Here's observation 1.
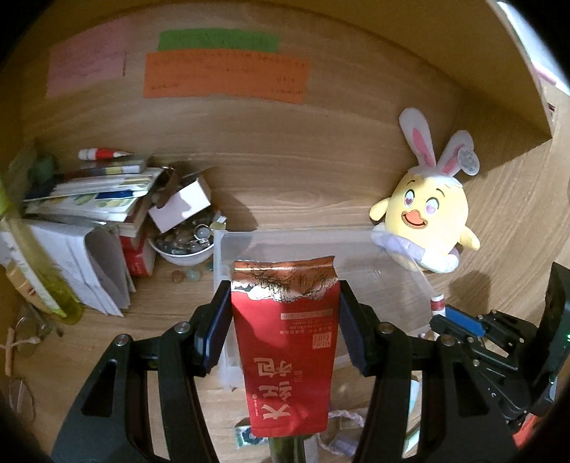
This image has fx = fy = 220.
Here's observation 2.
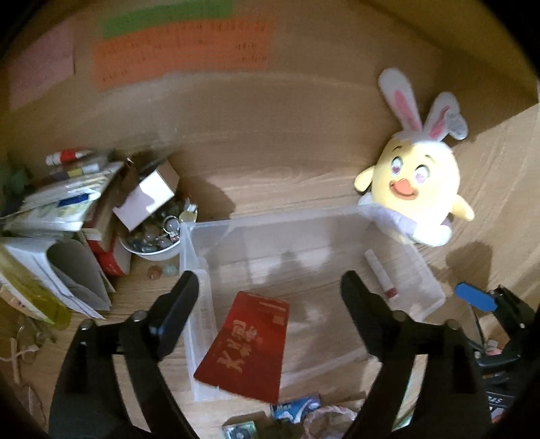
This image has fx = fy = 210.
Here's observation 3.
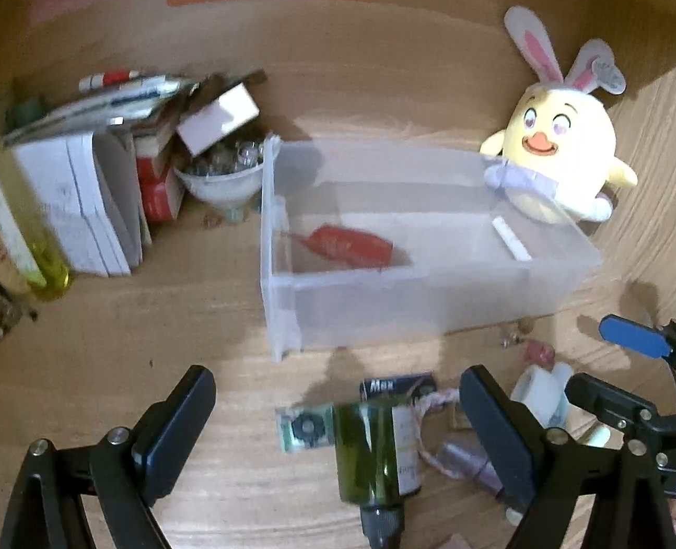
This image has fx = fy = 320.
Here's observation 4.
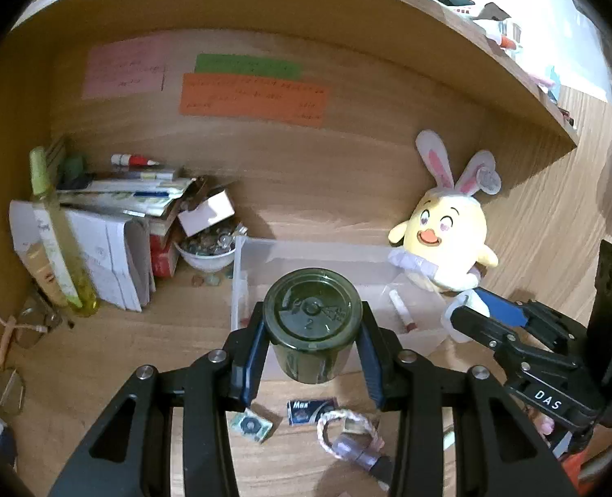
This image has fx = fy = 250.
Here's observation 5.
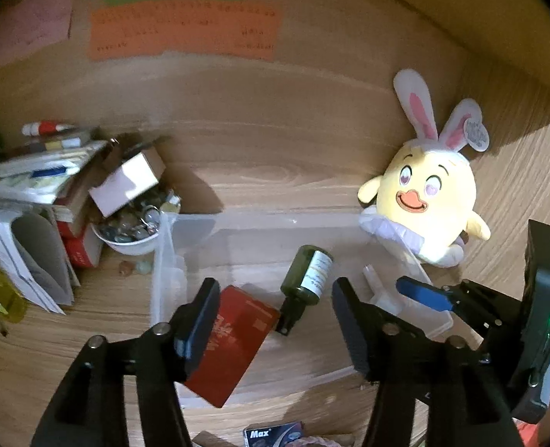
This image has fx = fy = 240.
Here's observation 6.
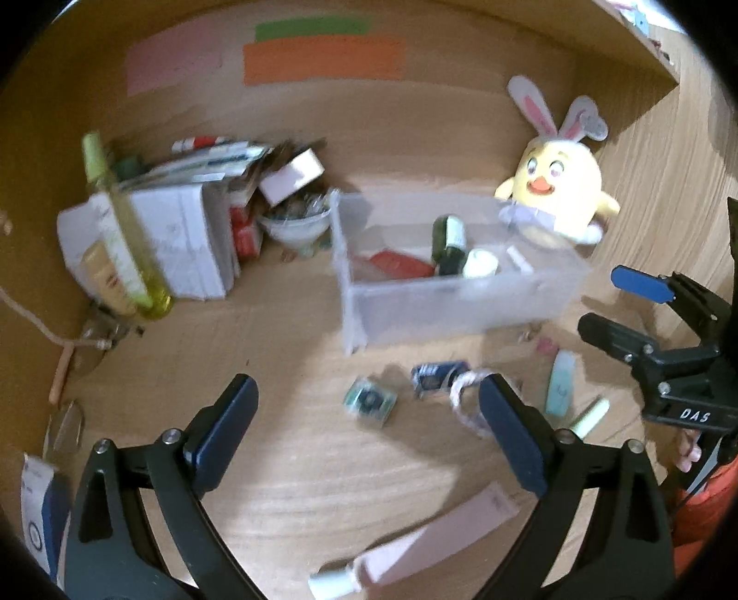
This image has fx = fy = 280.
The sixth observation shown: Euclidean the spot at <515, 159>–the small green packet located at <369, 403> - 46 cm.
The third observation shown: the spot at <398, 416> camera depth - 14 cm.
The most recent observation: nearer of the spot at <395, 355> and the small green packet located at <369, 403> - The small green packet located at <369, 403>.
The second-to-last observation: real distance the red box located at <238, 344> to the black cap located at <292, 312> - 7 cm.
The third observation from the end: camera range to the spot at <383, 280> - 41 cm.
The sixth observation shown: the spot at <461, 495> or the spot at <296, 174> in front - The spot at <461, 495>.
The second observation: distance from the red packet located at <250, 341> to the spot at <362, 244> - 23 cm.
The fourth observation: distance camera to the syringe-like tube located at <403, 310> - 35 cm.
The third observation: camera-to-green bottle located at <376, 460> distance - 13 cm.
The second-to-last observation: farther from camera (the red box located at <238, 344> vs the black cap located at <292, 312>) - The black cap.
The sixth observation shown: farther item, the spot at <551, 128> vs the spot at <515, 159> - The spot at <515, 159>.
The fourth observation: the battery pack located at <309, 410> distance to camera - 22 cm.
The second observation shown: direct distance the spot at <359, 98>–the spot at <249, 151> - 19 cm.
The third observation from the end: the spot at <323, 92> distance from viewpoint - 31 cm.
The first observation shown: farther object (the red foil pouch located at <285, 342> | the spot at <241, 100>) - The spot at <241, 100>.
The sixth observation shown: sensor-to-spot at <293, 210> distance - 31 cm.
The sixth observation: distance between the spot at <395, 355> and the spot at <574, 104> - 48 cm.
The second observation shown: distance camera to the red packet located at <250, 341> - 14 cm.
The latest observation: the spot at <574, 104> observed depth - 29 cm.
